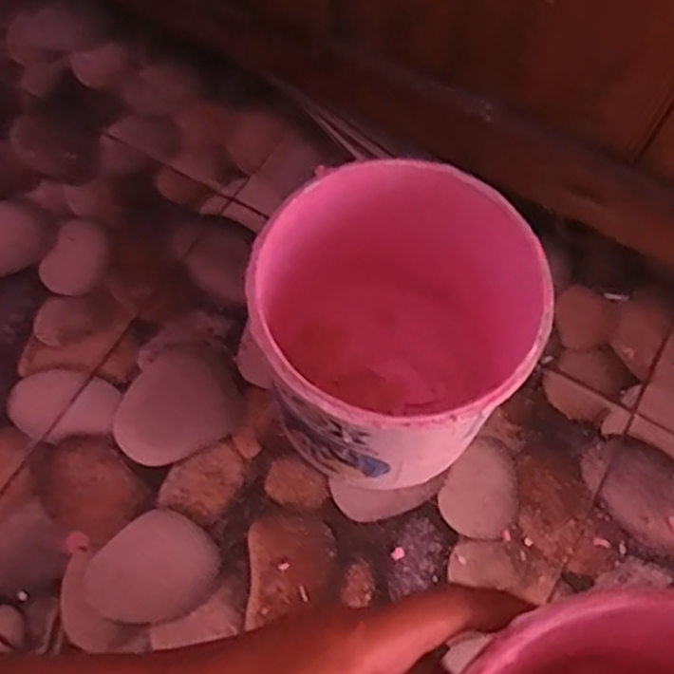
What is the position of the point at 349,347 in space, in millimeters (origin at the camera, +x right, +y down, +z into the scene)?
(11, 9, 609)

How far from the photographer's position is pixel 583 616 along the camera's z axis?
0.830 ft

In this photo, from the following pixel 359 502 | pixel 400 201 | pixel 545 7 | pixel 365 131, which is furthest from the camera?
pixel 365 131

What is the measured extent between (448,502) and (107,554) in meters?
0.264

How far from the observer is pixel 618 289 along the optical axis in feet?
2.071

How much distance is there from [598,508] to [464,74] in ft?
1.121

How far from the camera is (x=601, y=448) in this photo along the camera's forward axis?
0.578 m

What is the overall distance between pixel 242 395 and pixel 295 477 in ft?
0.266

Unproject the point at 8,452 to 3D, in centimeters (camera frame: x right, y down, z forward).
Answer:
(-26.3, 9.2, 57.3)

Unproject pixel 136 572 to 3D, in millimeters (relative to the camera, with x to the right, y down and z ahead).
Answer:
(-150, 177, 537)

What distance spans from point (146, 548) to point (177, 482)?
5.3 cm

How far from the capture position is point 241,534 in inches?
21.60

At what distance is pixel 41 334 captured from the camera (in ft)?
1.996

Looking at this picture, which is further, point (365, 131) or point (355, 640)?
point (365, 131)

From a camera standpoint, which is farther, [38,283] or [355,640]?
[38,283]

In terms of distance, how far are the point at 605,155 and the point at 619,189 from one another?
0.029m

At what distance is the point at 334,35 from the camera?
0.534m

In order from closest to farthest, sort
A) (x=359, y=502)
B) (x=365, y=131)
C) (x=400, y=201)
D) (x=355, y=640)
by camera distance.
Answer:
(x=355, y=640)
(x=400, y=201)
(x=359, y=502)
(x=365, y=131)

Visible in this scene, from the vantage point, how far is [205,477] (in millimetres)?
562

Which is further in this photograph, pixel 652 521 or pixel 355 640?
pixel 652 521

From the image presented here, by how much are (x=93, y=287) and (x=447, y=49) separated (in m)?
0.356

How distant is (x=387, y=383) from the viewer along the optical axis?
592 millimetres

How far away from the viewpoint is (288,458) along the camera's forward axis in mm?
571
